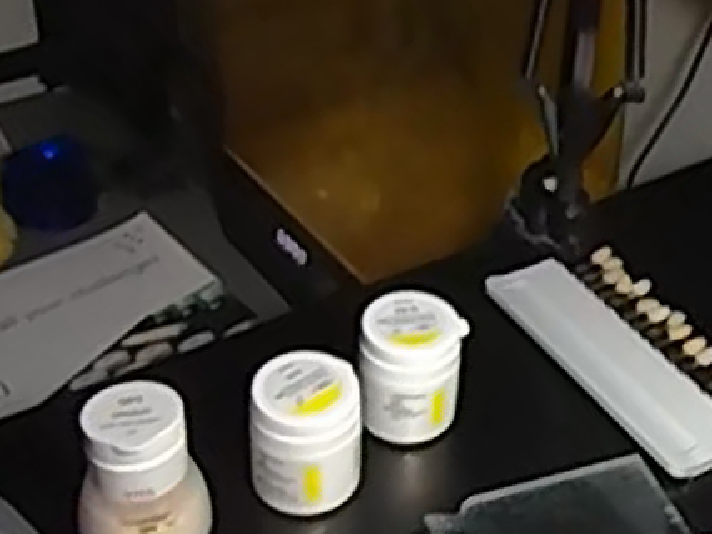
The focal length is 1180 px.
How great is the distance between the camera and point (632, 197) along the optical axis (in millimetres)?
682

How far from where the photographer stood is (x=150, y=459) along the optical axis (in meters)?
0.443

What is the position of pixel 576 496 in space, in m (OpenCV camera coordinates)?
(0.093, 0.098, 0.496)

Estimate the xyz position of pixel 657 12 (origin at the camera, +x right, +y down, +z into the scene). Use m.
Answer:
(0.238, -0.201, 0.915)

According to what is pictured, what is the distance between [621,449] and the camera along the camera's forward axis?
516 mm

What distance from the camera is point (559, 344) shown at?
1.870ft

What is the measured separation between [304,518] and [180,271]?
1.447ft

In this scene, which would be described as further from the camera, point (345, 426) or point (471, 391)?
point (471, 391)

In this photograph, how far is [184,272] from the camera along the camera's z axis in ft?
2.954

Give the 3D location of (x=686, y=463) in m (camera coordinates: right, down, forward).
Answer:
(0.144, 0.086, 0.507)

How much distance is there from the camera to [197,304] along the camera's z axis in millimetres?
887

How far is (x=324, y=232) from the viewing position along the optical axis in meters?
0.845

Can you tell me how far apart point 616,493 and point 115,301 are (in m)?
0.497

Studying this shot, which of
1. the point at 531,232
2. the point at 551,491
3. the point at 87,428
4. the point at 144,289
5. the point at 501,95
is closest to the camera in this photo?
the point at 87,428

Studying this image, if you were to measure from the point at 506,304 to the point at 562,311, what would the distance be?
3.1 centimetres

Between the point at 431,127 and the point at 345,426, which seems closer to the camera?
the point at 345,426

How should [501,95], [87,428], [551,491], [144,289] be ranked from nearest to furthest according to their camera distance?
[87,428] < [551,491] < [501,95] < [144,289]

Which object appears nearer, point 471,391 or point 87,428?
point 87,428

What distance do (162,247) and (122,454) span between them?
496 millimetres

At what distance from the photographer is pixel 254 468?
0.486 m

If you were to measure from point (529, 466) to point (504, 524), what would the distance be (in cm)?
3.3

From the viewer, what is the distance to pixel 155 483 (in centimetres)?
44.9

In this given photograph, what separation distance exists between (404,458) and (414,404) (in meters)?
0.029
